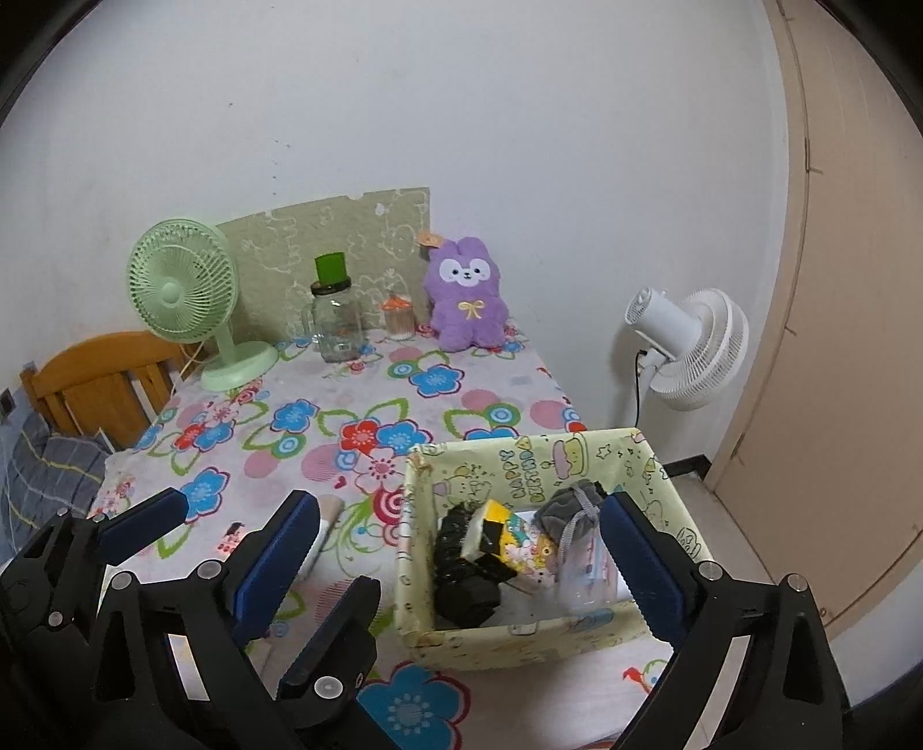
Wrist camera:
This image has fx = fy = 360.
### Would denying that the white fan is to the right of the purple plush rabbit be a mistake?
yes

### From the camera's view, which side of the purple plush rabbit faces away from the white fan, left or right, so a sideways reach there won't hit the white fan?
left

